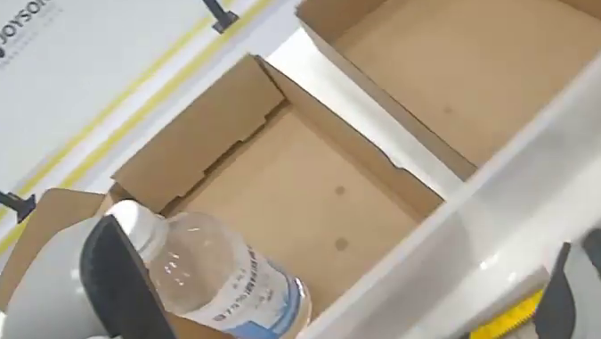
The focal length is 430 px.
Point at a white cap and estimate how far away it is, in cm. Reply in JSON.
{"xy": [146, 231], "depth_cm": 23.0}
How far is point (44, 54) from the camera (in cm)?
194.3
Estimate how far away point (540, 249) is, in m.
0.321
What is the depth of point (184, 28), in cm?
224.8
